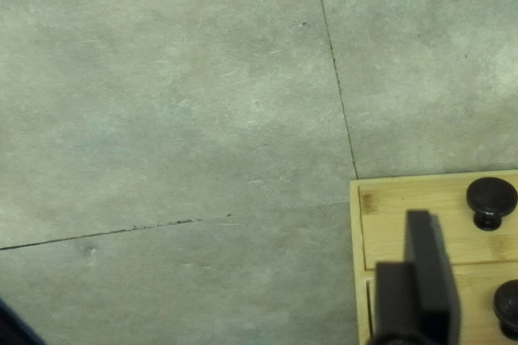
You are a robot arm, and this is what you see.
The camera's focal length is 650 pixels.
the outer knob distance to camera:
38 centimeters.
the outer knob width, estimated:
3 centimeters.
